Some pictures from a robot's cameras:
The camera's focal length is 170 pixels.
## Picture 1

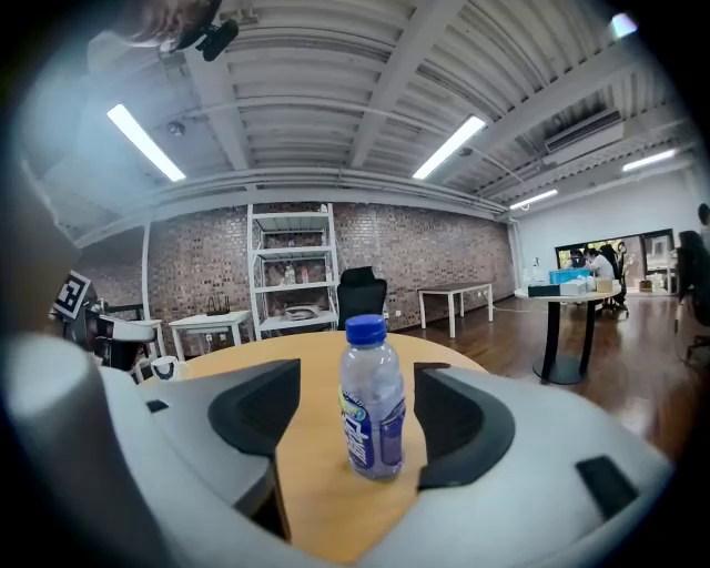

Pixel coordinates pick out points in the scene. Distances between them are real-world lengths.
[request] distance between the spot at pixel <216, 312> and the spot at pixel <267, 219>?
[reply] around 1.23 m
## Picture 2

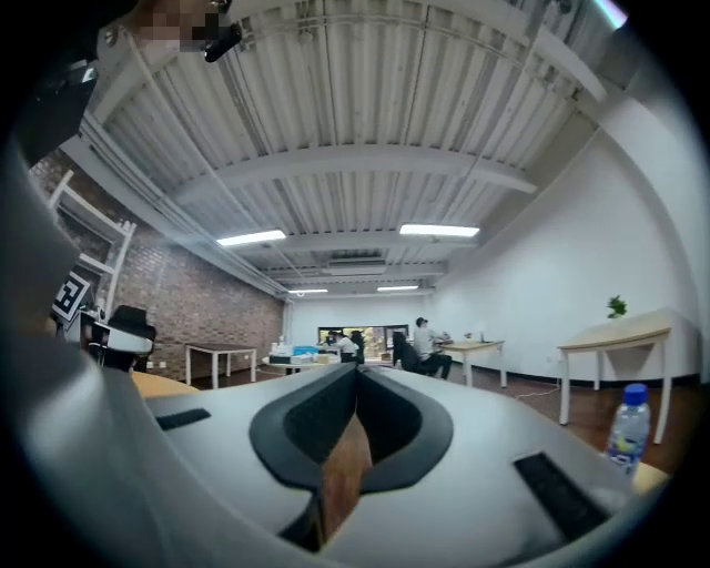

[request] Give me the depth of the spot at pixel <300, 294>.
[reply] around 5.17 m
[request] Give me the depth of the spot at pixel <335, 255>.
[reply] around 3.99 m
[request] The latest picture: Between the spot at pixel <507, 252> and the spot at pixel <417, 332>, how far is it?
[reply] around 2.07 m
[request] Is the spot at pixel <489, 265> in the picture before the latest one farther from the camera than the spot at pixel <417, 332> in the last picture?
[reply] yes
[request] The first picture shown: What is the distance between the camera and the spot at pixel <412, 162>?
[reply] around 2.43 m
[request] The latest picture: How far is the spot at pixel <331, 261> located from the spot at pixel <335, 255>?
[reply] around 0.25 m
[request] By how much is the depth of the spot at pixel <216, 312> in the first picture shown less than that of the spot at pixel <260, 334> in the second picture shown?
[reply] 2.78 m
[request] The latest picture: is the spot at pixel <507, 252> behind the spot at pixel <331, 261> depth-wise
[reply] no
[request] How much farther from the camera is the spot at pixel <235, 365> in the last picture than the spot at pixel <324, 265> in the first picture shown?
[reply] 0.73 m
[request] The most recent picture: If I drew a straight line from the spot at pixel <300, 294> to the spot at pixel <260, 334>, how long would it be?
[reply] around 1.70 m
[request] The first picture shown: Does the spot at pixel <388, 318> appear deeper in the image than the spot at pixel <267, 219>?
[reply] yes
